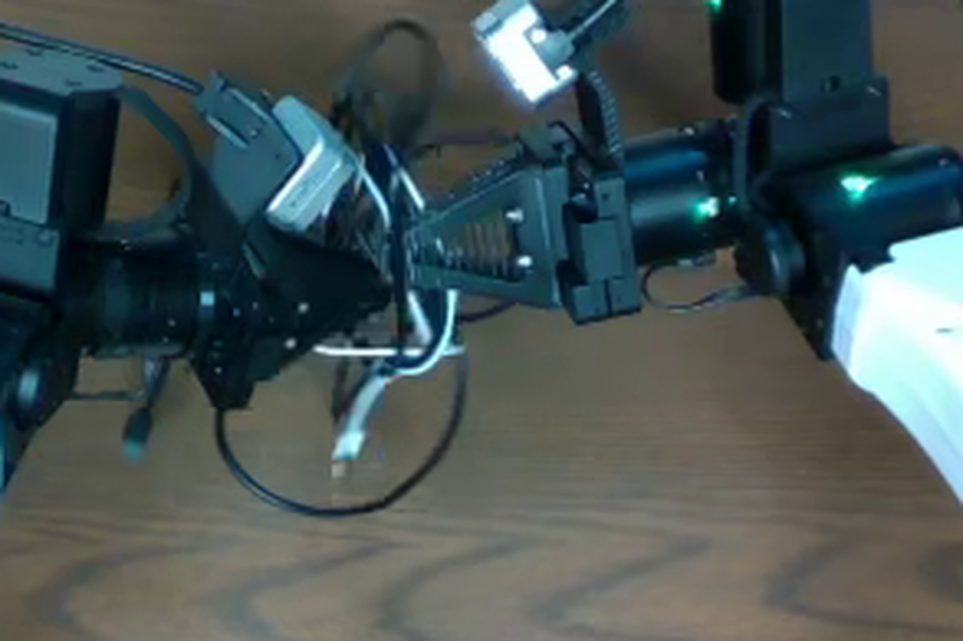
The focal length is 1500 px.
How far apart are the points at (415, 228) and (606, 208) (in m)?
0.087
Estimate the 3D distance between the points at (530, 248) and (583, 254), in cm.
2.3
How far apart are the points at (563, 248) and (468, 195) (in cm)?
4.7
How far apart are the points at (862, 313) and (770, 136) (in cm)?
9.5
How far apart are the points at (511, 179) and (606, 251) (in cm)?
5.2
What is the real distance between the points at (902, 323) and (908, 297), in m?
0.010
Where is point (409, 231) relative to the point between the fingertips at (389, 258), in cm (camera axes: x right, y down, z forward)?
0.8, -1.1, -0.8
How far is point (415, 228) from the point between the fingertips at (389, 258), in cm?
1.9
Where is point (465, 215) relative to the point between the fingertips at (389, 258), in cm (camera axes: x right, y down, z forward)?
3.1, -1.7, -1.6
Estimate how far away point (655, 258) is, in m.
0.649
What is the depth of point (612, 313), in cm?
62.9
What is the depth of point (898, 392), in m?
0.547
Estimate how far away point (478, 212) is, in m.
0.646
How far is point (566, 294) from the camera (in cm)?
65.8
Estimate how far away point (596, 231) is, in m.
0.658
